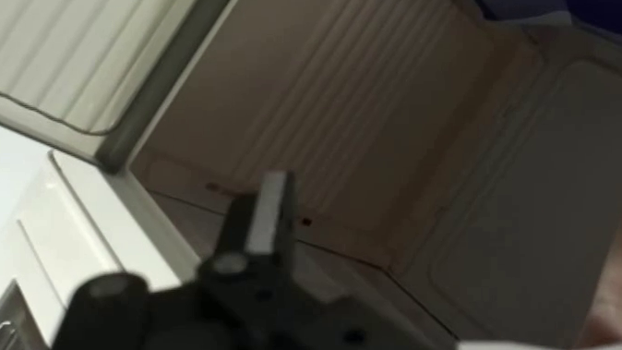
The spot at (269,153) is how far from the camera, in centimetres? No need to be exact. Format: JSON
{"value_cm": 39}
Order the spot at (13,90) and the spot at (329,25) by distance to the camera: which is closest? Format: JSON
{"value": "spot at (13,90)"}
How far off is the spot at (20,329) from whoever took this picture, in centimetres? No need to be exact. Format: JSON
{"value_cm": 29}
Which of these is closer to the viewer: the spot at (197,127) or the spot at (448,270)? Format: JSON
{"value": "spot at (197,127)"}
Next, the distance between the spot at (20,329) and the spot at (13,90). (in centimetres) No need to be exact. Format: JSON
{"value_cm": 10}
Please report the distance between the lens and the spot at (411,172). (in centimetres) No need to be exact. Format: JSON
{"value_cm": 48}
